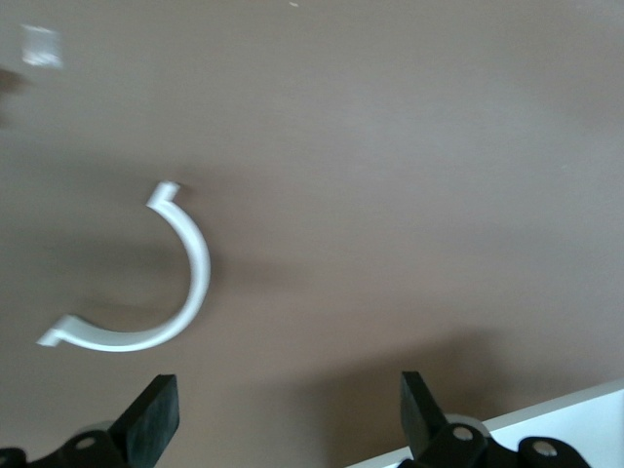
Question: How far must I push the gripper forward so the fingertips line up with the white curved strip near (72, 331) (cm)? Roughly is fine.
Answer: 19 centimeters along the approach axis.

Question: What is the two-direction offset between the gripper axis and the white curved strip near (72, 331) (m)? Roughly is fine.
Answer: Move 0.22 meters to the left and 0.04 meters down.

